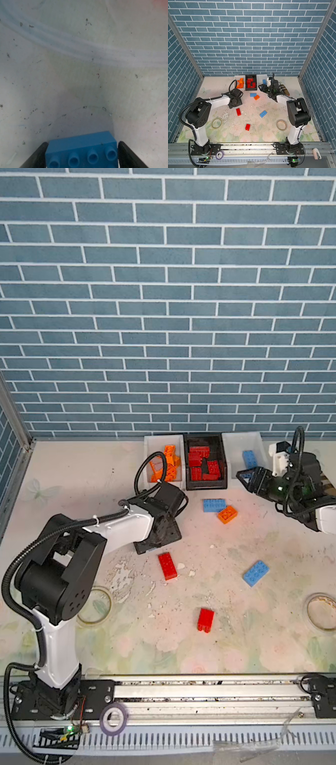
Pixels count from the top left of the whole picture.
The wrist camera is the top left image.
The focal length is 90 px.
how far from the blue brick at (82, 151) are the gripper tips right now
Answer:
14 millimetres
